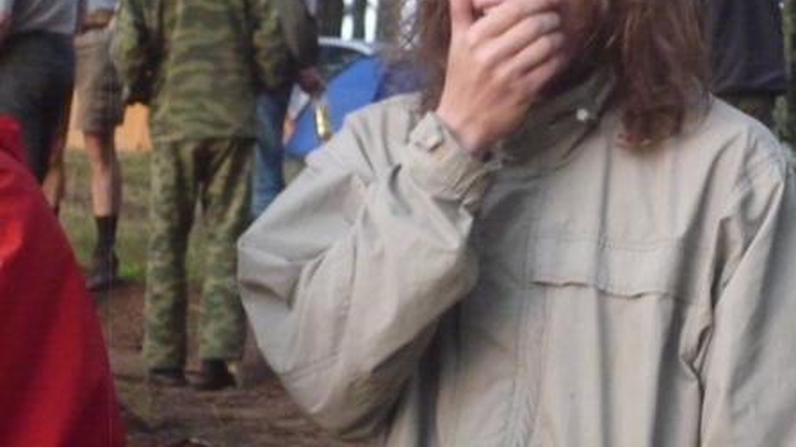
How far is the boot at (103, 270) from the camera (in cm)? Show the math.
Edges: (105, 255), (105, 291)
Actual span across the view ≈ 14.4 cm
Apparent span = 291 - 255 = 36 px
Focal length ≈ 3060 px
Depth = focal length × actual span / apparent span = 3060 × 14.4 / 36 = 1224.0 cm
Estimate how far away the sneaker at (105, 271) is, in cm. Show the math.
Edges: (108, 254), (108, 289)
Actual span across the view ≈ 14.1 cm
Apparent span = 289 - 254 = 35 px
Depth = focal length × actual span / apparent span = 3060 × 14.1 / 35 = 1232.7 cm
